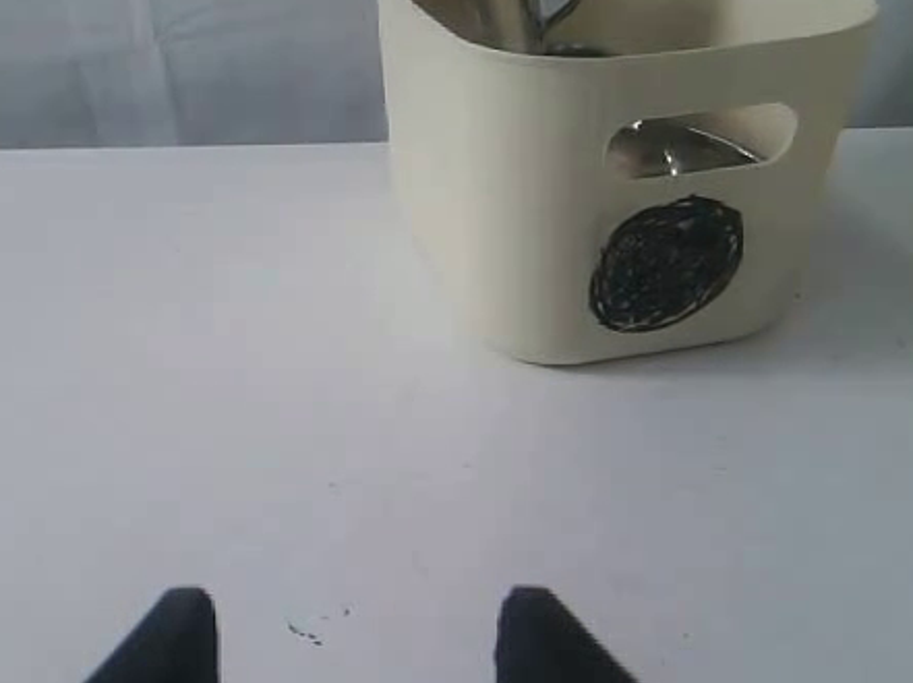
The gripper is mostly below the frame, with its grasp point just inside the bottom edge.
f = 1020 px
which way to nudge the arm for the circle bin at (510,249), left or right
right
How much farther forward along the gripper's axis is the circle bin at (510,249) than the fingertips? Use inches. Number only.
12.4
